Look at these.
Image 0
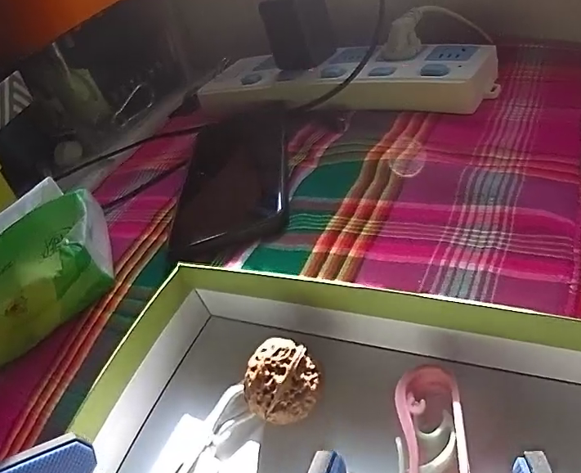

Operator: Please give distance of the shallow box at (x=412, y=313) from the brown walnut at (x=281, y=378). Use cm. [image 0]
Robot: about 5.2 centimeters
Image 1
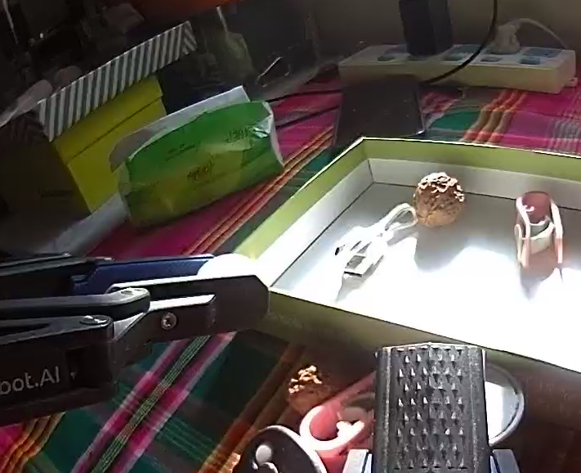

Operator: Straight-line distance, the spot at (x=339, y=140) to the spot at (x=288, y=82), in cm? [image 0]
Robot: about 9.1 centimeters
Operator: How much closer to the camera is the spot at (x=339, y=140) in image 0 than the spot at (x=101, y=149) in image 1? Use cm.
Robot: 17.0 centimeters
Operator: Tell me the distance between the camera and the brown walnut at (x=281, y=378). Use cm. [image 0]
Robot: about 17.3 centimeters
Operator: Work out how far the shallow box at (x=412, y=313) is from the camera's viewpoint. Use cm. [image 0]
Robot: about 17.2 centimeters
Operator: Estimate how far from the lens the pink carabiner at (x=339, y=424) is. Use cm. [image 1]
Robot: about 17.9 centimeters
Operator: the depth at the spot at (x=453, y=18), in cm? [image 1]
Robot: about 57.5 centimeters
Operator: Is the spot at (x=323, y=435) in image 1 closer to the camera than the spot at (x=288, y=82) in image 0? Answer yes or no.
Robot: yes
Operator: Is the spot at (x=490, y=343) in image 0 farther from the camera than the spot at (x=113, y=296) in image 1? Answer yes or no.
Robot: yes
